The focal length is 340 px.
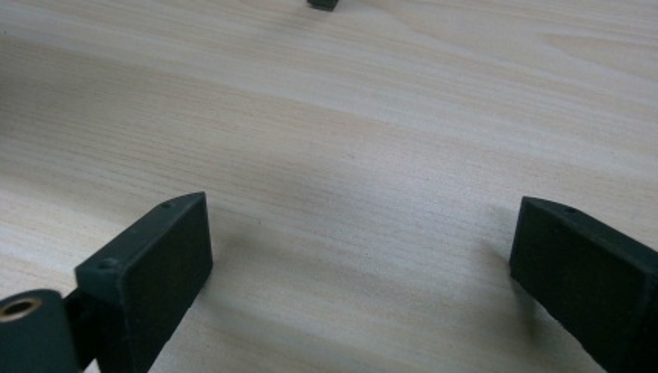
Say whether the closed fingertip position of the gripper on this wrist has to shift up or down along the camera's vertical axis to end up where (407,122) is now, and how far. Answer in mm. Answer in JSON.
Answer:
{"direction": "up", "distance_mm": 38}

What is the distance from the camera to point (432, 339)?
0.119 m

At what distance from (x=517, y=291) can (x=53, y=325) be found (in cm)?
11.8

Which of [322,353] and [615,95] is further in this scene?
[615,95]

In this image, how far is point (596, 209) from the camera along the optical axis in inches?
5.60

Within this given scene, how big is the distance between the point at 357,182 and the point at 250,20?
123mm

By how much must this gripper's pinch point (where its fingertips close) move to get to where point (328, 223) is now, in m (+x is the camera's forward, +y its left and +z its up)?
(0.027, 0.009, -0.009)

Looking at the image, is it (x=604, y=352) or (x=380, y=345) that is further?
(x=380, y=345)

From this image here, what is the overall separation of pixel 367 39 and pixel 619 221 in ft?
0.489

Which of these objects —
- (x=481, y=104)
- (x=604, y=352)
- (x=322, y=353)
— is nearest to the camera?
(x=604, y=352)

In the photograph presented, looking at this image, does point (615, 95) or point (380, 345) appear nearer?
point (380, 345)

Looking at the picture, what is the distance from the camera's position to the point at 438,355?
11.7 cm

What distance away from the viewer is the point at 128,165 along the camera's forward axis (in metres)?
0.152

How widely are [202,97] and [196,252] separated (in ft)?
0.353

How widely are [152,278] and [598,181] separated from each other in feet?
0.578

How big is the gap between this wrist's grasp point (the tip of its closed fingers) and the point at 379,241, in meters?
0.030

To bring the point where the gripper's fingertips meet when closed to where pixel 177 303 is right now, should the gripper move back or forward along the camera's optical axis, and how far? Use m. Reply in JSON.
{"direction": "back", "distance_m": 0.033}

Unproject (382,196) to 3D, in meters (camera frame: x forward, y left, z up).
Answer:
(0.145, -0.023, -0.004)

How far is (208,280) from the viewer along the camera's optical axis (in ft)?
0.359

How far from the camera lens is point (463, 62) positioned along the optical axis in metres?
0.183

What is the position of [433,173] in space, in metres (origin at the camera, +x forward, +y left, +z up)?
(0.150, -0.047, 0.006)

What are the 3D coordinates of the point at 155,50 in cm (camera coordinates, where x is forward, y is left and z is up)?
(18.7, 9.6, 7.6)

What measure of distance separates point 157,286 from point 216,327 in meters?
0.034

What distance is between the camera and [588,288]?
0.074m

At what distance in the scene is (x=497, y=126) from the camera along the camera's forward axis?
0.532 ft

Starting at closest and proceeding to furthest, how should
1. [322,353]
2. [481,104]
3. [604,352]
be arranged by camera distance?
[604,352] < [322,353] < [481,104]

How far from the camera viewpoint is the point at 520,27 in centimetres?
19.8
